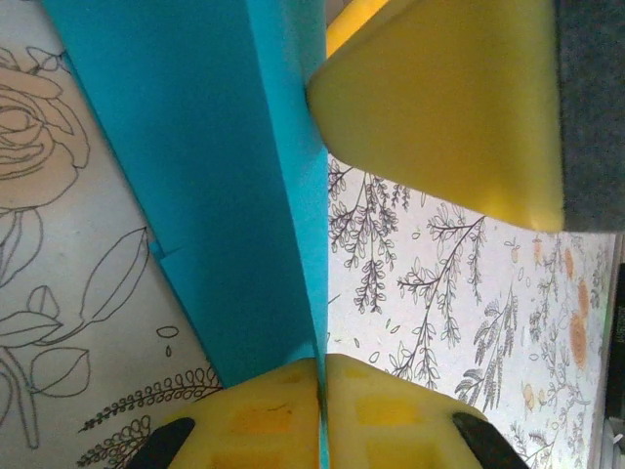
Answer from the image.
**The teal paper @ (191, 83) — how far ahead of the fingertips along the approach axis? (Unit: mm) Digits only.**
8

**Horizontal alignment with the teal paper @ (191, 83) requires moving which way, left or right?**
left

